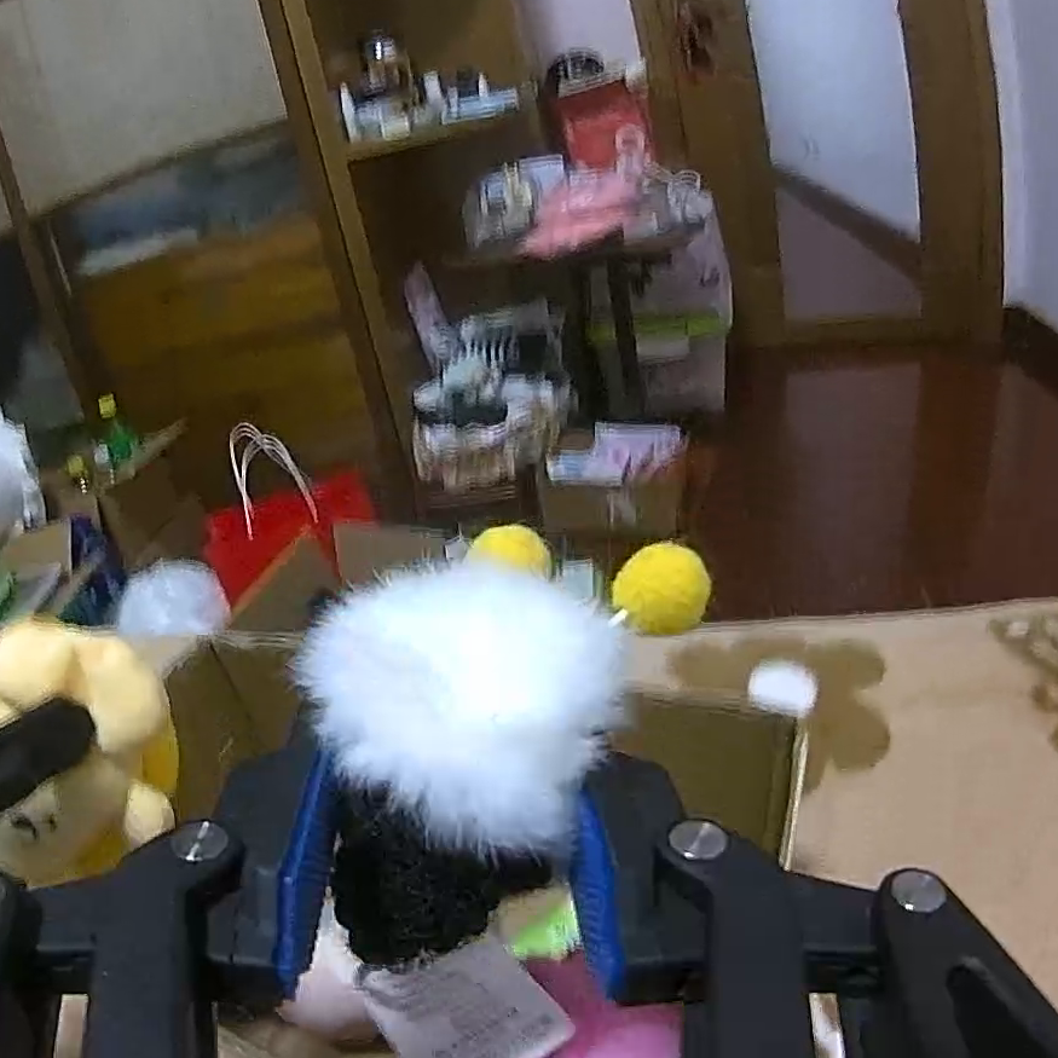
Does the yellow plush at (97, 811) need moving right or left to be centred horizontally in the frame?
Right
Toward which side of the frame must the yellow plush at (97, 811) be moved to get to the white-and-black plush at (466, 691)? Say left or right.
Right
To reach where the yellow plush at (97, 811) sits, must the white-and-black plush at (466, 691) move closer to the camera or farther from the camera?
Farther
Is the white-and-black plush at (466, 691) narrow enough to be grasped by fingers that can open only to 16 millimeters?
No
